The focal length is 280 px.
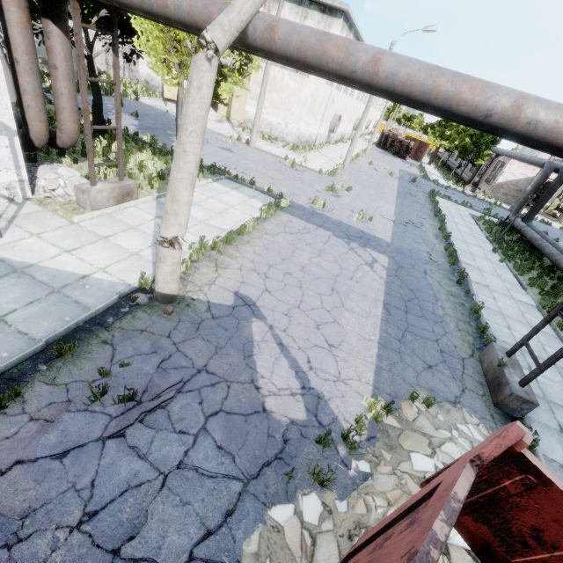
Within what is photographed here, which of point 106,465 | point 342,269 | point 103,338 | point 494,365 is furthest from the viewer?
point 342,269

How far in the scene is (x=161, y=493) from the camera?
354 centimetres

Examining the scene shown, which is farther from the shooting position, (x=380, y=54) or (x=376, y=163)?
(x=376, y=163)

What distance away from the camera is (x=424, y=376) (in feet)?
21.7

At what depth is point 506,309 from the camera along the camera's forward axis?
10.9 m

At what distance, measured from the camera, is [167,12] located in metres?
5.26

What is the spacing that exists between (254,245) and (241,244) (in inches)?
17.5

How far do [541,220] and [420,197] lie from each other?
19.2m

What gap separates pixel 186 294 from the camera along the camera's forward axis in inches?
260

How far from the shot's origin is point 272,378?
5402 millimetres

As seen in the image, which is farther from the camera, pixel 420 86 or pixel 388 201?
pixel 388 201

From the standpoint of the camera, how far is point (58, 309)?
17.5 ft

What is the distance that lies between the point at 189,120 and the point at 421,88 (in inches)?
146

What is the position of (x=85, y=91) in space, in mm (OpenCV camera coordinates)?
(-4856, -4704, 6984)

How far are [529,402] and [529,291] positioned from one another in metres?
9.11

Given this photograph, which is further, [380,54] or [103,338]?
[103,338]

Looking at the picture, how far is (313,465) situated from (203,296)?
415cm

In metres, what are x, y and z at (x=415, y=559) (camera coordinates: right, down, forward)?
(0.51, 1.06, 1.07)

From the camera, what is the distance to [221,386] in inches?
196

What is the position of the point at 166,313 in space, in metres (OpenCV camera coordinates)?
(-2.41, 0.67, 5.90)

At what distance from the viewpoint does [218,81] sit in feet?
34.7

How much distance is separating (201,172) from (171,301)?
363 inches

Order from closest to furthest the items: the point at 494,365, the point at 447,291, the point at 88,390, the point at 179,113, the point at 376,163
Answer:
the point at 88,390, the point at 494,365, the point at 447,291, the point at 179,113, the point at 376,163
